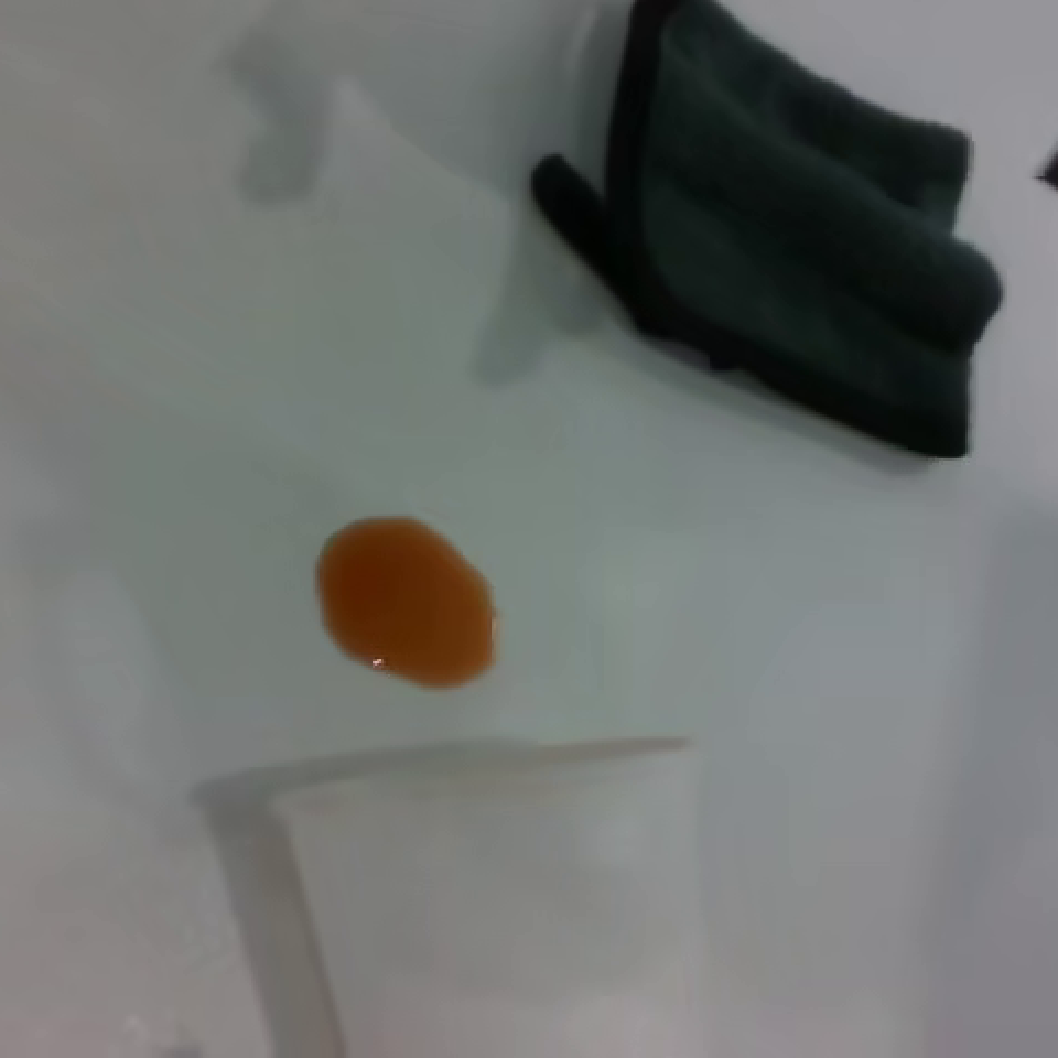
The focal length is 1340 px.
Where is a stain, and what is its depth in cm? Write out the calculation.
Location: (404, 602)
Opposite edges: (317, 567), (494, 629)
Span in the image = sqrt((494 - 317)^2 + (629 - 567)^2) = 188 px
Actual span: about 4.1 cm
Depth = focal length * actual span / span in the image = 1340 * 4.1 / 188 = 29.2 cm
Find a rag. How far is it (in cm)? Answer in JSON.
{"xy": [792, 219], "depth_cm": 32.6}
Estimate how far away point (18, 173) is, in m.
0.280
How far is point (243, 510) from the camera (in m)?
0.275
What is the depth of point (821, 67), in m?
0.372
